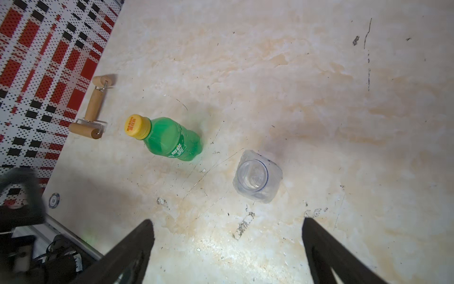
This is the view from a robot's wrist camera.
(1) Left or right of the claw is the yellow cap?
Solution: left
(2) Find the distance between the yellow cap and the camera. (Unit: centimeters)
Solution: 21.5 centimetres
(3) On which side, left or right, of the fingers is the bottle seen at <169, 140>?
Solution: left
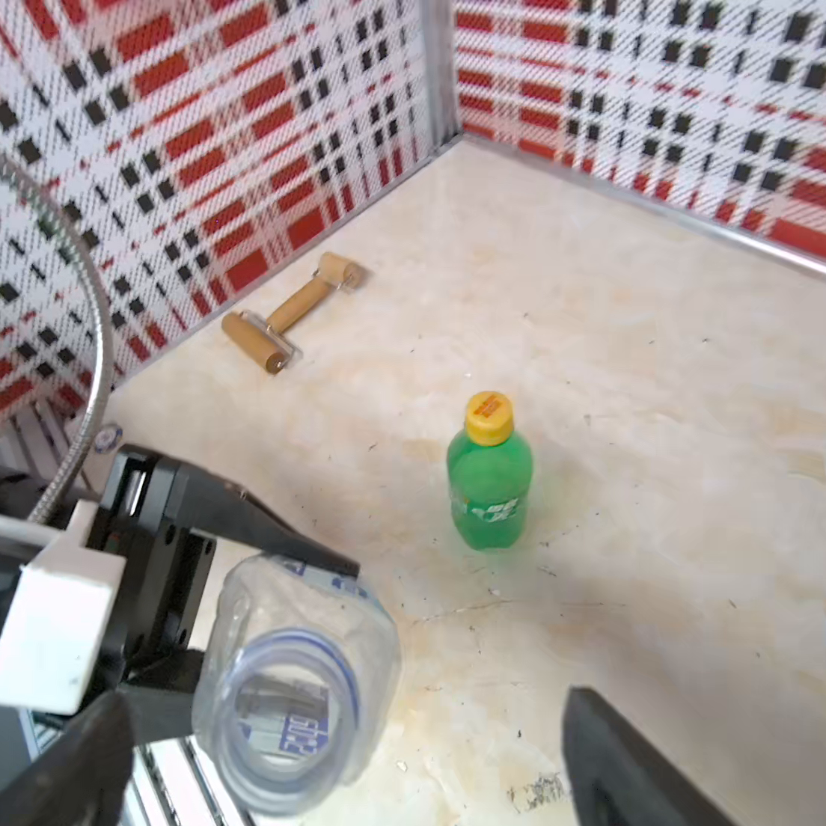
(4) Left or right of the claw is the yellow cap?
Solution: right
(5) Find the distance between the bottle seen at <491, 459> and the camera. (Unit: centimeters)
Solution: 34.1 centimetres
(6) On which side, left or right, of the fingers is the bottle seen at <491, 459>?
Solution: right
